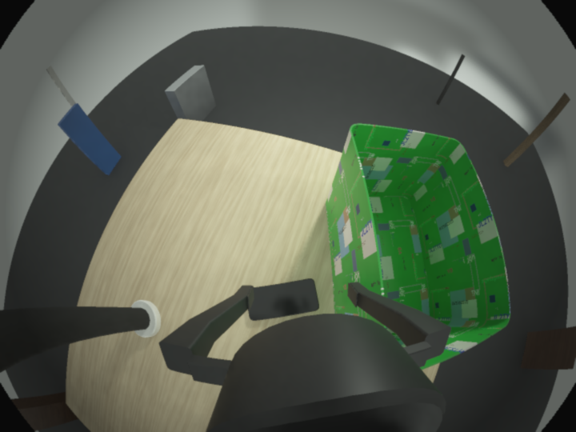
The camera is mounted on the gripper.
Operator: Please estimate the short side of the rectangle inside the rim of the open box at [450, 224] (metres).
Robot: 0.235
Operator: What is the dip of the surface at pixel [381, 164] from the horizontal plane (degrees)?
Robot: 90
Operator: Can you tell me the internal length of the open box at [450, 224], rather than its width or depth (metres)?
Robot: 0.329
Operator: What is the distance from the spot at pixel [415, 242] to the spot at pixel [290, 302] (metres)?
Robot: 0.333
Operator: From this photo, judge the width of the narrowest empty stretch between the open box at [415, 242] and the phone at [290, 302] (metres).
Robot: 0.032
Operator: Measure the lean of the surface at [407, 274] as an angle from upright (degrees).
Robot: 90
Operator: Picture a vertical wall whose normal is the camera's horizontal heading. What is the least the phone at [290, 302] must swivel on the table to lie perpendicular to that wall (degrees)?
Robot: 80
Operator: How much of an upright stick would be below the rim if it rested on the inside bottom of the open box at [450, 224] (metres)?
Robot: 0.232
